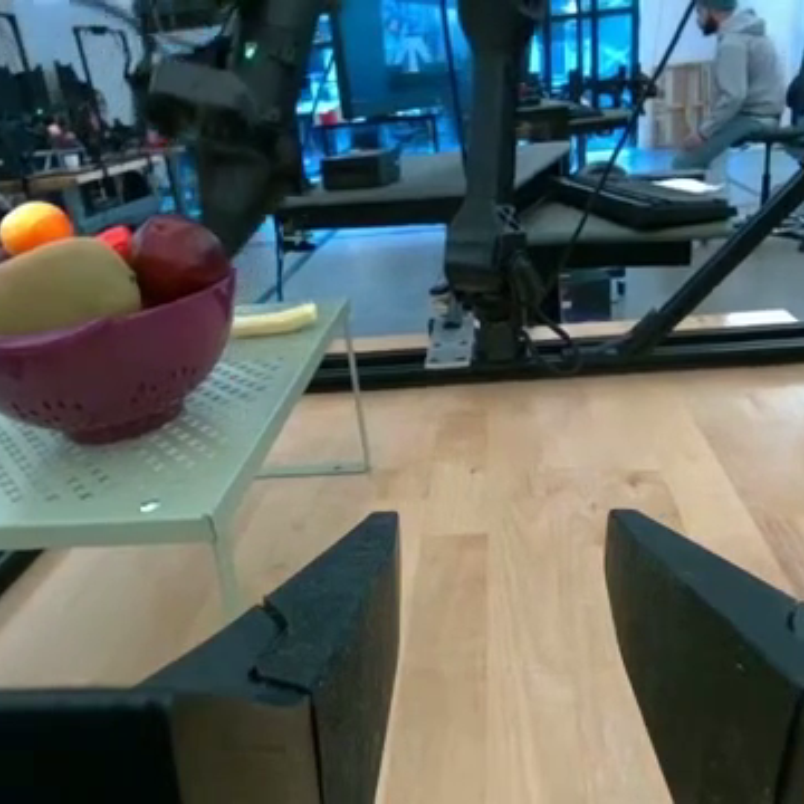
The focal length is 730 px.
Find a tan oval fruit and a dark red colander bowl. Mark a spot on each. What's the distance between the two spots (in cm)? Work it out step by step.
Tan oval fruit: at (61, 286), depth ≈ 30.3 cm
Dark red colander bowl: at (92, 380), depth ≈ 31.5 cm
Gap across the image ≈ 4.0 cm
Depth gap = 31.5 - 30.3 = 1.2 cm
Distance = √(gap across the image² + depth gap²) = √(4.0² + 1.2²) = 4.2 cm
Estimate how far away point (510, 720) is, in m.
0.374
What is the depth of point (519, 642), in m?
0.426
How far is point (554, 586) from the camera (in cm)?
46.8
